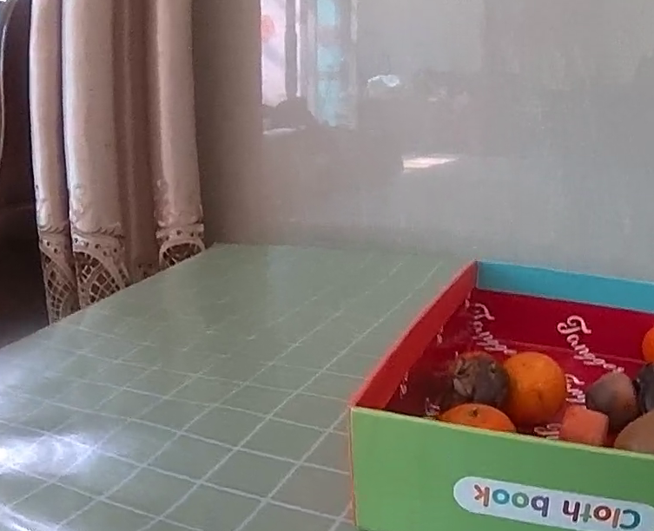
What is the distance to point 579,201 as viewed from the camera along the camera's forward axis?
63.1 cm

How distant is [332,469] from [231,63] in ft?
2.01

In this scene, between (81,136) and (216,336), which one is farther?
(81,136)

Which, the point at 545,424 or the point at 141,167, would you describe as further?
the point at 141,167

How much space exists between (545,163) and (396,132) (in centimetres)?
16.6

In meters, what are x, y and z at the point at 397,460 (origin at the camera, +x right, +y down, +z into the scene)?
(0.026, 0.072, 0.233)

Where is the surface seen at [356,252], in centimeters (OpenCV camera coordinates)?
(3.4, -1.6, 76.0)

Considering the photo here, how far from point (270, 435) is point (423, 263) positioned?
35.6 cm

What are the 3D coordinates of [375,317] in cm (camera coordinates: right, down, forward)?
(3.8, 4.1, 50.6)

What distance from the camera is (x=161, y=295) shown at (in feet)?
1.94

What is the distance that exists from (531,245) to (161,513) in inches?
19.97

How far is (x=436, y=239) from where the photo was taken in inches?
28.02

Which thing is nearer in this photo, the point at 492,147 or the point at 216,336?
the point at 216,336

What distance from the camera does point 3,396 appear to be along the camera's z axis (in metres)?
0.39

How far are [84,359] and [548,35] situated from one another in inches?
20.65

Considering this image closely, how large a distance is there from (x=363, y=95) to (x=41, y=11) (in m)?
0.40

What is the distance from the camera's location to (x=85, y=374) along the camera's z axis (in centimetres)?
42.0

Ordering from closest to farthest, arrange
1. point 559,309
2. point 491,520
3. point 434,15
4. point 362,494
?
point 491,520 < point 362,494 < point 559,309 < point 434,15

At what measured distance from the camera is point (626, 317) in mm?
405

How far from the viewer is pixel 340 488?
28.5cm

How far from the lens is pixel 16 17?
0.78m

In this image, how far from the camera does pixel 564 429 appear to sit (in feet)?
0.89

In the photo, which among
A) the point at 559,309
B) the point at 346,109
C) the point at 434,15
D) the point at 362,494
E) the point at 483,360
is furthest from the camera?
the point at 346,109
